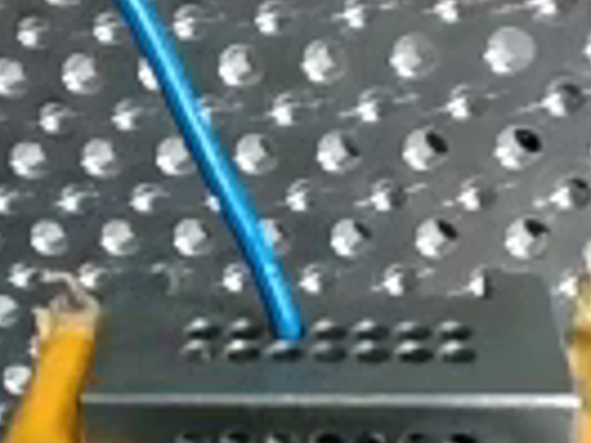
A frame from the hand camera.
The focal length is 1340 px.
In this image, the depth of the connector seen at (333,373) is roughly 12 centimetres.
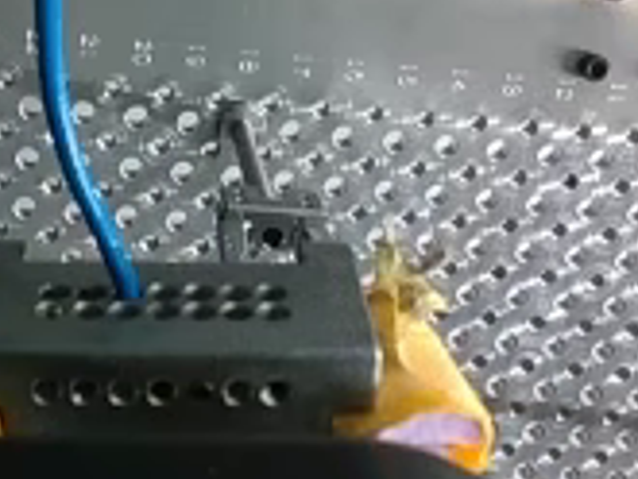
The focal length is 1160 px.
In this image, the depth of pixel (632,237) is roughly 50 centimetres.
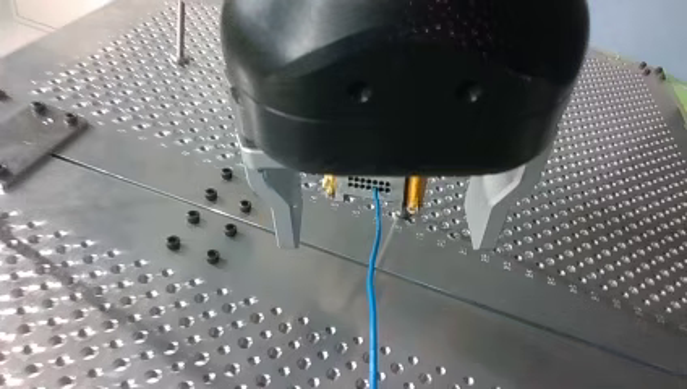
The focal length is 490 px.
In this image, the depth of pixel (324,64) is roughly 7 centimetres.
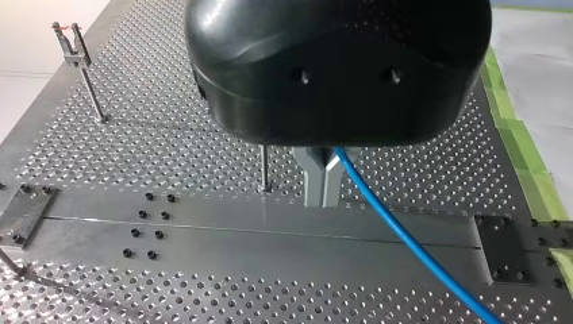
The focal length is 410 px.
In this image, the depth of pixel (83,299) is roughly 47 centimetres.
